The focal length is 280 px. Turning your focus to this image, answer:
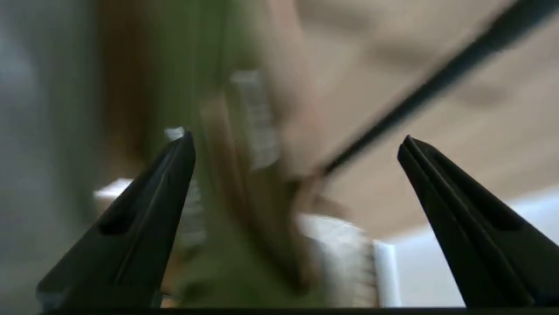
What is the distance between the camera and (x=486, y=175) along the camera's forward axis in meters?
0.722

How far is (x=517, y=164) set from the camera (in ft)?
2.217

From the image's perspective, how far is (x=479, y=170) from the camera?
28.02 inches

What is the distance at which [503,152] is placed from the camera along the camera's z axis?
0.655 m

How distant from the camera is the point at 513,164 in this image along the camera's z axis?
0.678m
